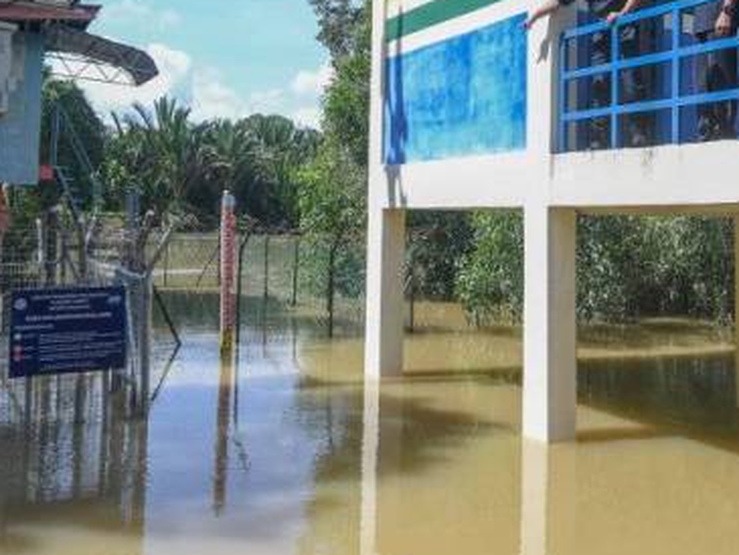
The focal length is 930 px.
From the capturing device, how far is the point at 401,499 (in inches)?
281

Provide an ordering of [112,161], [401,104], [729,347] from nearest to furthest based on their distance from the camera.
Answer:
1. [401,104]
2. [729,347]
3. [112,161]

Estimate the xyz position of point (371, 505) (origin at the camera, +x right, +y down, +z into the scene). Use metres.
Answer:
(0.01, 1.69, 6.97)

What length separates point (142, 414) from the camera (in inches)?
367

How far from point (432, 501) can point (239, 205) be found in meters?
35.2

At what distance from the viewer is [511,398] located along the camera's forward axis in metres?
11.4

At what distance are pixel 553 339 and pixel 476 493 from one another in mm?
1985

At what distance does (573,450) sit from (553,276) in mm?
1604

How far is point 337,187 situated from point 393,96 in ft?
31.9

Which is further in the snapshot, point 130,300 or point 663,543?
point 130,300

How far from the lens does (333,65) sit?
26660 millimetres

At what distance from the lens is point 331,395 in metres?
10.9

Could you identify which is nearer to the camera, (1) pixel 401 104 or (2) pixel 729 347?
(1) pixel 401 104

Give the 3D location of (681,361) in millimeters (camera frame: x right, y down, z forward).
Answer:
(4780, 1292, 14980)

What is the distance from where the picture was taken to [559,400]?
8921 millimetres

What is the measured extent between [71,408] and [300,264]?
13794 millimetres

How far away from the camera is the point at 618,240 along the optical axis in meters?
18.8

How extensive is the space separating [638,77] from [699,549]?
4.32 m

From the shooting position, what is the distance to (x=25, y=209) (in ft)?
80.0

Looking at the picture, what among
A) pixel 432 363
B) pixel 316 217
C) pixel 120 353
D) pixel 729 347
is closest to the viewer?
pixel 120 353

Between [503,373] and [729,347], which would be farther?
[729,347]

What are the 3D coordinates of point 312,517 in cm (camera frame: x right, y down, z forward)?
(-40, 169, 658)

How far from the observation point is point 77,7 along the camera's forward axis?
1483 centimetres
